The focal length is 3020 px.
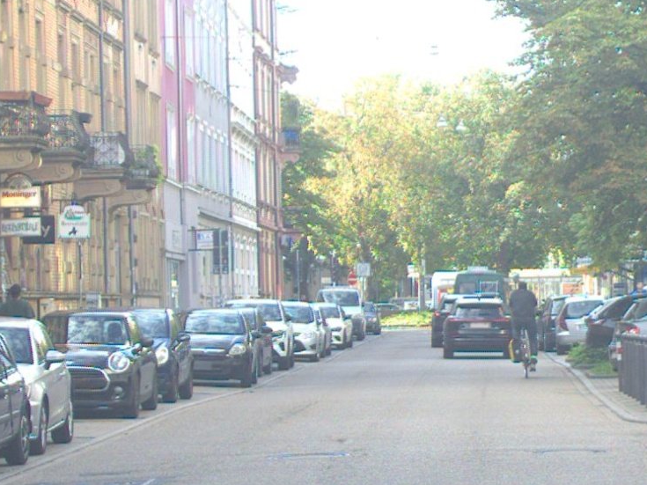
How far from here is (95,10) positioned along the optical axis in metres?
68.3

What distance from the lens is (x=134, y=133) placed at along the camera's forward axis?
69.3m

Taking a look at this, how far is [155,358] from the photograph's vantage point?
40.2 meters

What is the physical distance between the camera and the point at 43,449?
96.0 ft

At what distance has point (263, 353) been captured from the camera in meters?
56.6

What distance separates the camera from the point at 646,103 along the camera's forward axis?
187 ft

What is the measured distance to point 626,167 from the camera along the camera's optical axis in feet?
192

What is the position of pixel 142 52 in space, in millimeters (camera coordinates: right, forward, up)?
(-4659, 77939, 4861)

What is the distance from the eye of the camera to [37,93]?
5569 centimetres

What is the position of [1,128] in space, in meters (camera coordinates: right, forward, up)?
(-5.25, 49.44, 1.85)

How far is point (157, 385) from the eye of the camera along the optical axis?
39956mm

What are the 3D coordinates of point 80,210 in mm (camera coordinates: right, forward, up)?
(-5298, 65972, 692)
